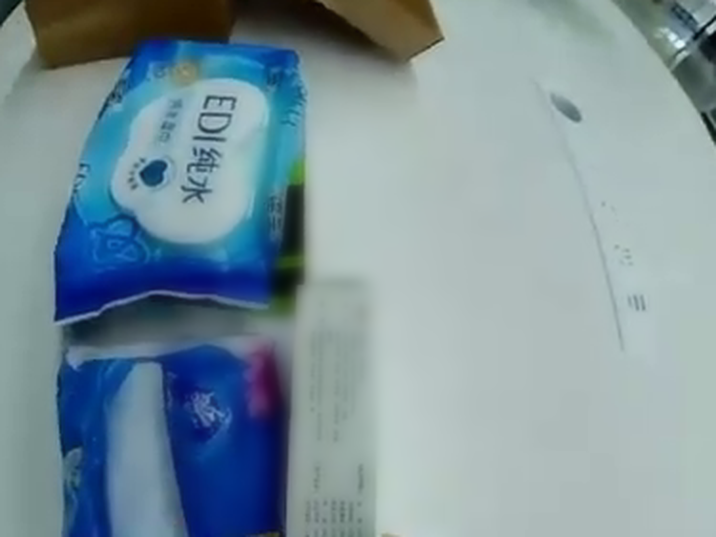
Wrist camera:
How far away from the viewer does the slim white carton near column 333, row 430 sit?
Roughly 12.1 centimeters

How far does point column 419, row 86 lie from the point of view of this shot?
Roughly 30.2 centimeters

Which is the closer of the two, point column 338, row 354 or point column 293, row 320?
Point column 338, row 354

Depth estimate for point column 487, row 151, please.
Roughly 29.0 centimeters

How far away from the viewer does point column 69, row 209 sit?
Roughly 15.8 centimeters

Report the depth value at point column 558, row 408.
Roughly 22.0 centimeters

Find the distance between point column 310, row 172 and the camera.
Roughly 23.7 centimeters

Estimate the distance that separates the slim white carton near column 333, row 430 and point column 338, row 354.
Roughly 2.6 centimeters

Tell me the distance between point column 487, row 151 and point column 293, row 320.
Roughly 19.9 centimeters

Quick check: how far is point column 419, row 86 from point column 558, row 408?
Roughly 25.5 centimeters

